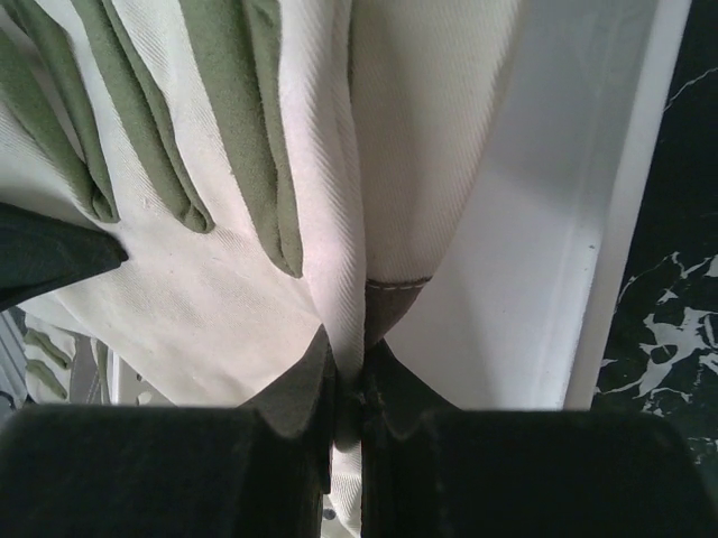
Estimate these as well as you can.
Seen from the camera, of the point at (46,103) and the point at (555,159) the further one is the point at (555,159).
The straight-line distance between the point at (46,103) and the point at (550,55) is 7 inches.
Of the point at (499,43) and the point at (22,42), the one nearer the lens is the point at (499,43).
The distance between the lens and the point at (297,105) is 3 inches.
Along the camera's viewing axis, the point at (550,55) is 7 inches out.
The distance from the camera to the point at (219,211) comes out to 5 inches.
